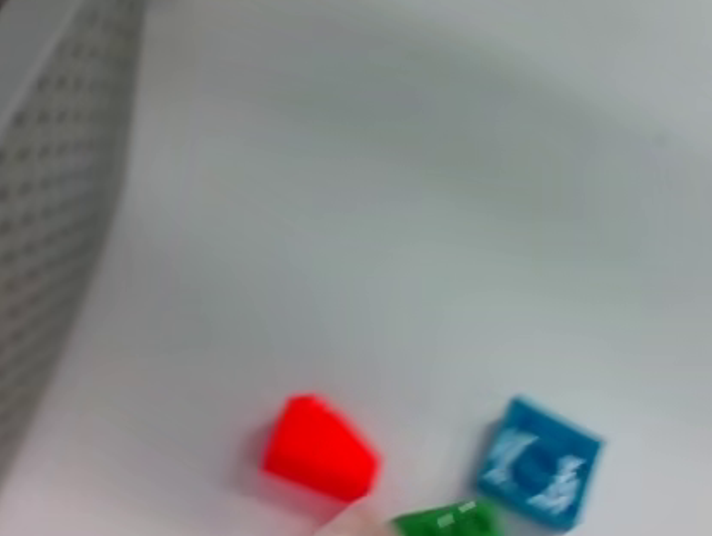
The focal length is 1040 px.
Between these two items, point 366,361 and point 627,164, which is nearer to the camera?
point 366,361

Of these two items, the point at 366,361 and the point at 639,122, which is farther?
the point at 639,122

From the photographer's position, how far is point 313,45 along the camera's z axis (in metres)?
0.40

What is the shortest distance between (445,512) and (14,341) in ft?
0.42

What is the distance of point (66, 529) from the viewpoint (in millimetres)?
278

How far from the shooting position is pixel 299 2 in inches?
16.18

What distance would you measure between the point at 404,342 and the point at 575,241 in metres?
0.08

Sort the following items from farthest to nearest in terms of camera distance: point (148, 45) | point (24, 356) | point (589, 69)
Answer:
1. point (589, 69)
2. point (148, 45)
3. point (24, 356)

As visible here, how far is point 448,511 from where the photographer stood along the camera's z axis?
294 millimetres

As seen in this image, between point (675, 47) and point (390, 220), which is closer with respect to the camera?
point (390, 220)

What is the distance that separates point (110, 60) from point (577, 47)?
0.810 ft

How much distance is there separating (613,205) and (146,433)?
0.634 feet

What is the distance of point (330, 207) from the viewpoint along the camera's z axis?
1.175 feet

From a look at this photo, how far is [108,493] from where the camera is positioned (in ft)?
0.94

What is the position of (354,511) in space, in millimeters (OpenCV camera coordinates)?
(0, 66, 287)

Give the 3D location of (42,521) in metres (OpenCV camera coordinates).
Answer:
(-0.081, 0.066, 0.279)

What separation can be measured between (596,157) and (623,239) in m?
0.04

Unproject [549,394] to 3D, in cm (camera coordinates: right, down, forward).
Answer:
(6.3, 4.1, 33.5)

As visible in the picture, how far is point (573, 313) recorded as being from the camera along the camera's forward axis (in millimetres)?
357

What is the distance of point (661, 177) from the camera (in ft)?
1.32

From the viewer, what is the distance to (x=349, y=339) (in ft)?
1.08

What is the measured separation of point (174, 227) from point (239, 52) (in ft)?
0.28

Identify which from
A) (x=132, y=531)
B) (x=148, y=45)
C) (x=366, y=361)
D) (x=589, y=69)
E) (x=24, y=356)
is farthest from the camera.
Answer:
(x=589, y=69)
